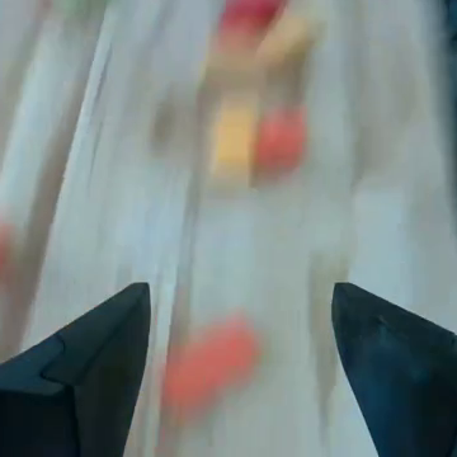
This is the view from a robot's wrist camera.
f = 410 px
How far is the orange block at pixel <212, 363> in front of your fingers, counting only the gripper's forward direction in cm? Leave out the unit. 11.8
Determine the left-right offset of the orange block at pixel <212, 363> from the fingertips. In cm, please. left by 0.8
